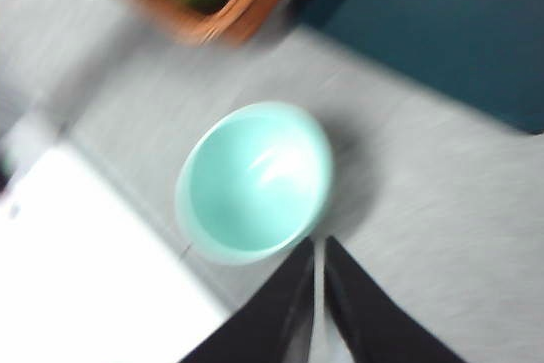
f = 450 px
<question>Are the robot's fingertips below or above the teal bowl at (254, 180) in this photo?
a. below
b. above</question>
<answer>a</answer>
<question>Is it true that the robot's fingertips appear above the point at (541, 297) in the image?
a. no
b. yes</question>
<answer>b</answer>
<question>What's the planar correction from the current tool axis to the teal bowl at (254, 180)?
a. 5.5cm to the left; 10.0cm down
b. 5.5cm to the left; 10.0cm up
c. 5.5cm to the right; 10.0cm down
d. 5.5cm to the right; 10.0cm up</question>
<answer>a</answer>
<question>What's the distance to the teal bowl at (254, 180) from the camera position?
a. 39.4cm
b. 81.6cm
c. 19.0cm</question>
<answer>a</answer>
